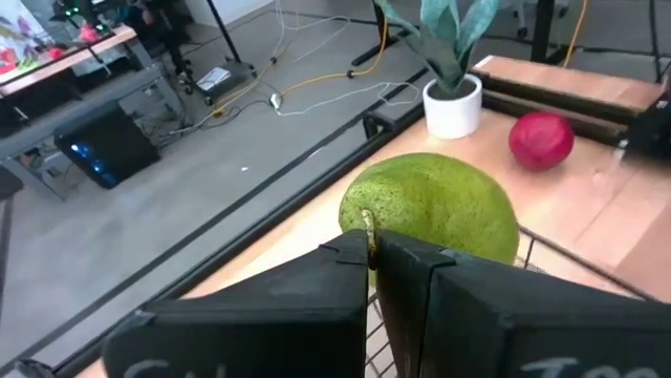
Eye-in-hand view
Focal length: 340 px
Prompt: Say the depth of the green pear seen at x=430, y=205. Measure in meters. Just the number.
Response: 0.13

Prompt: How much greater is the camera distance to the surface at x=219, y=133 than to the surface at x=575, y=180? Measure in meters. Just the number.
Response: 2.16

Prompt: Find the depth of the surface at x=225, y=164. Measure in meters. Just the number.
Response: 2.30

